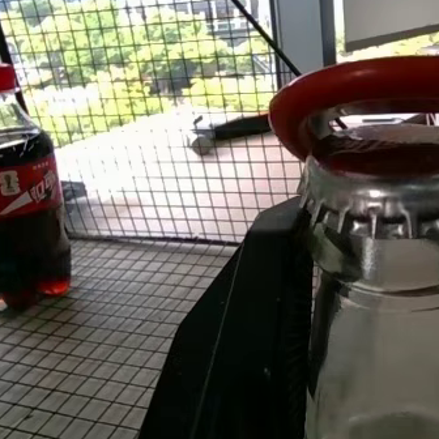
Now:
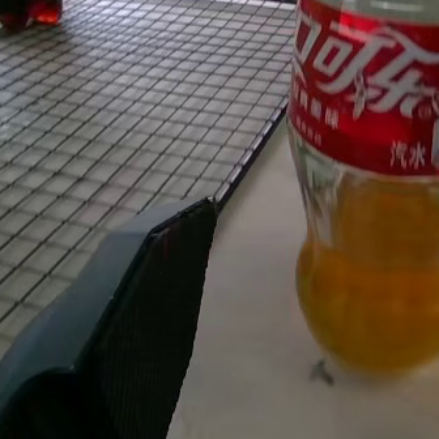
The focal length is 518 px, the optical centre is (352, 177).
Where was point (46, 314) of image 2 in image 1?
on the gripper
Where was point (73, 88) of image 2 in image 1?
[72, 389]
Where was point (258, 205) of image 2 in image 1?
out of view
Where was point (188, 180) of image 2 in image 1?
out of view
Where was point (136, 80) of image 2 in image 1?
[137, 372]
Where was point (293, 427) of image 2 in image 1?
out of view
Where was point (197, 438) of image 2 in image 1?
out of view
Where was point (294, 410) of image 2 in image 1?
out of view
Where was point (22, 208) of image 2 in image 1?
out of view
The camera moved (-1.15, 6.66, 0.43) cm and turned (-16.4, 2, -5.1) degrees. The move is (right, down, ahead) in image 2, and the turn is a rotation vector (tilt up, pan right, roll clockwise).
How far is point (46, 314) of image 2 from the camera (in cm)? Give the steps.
In image 1: it moves with the camera, so can't triangulate
Depth by eye: about 6.2 cm
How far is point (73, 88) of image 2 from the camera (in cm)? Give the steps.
In image 1: (72, 389)
Lens distortion: too large to triangulate
Depth by eye: about 27.4 cm
